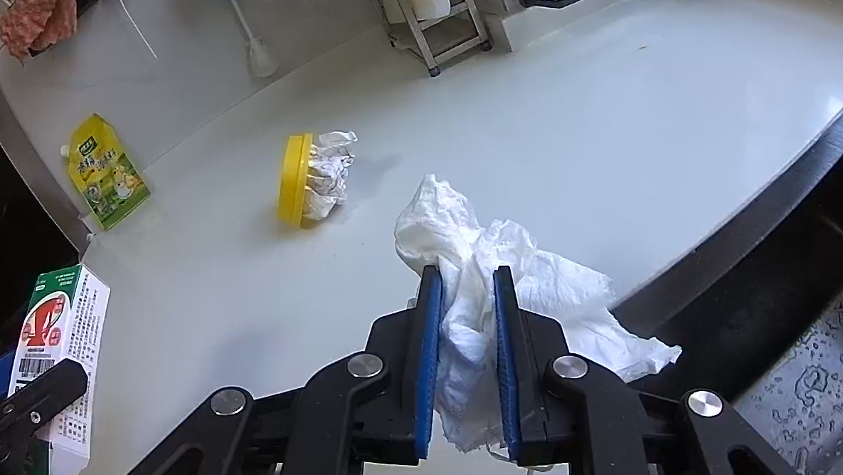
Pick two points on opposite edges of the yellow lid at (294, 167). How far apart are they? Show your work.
Physical span ≈ 7.0 cm
Edges: (288, 222), (299, 133)
Span in pixels = √((299 - 288)² + (222 - 133)²) = 90 px
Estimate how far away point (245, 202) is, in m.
0.422
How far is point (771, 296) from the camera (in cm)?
21.1
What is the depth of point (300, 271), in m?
0.296
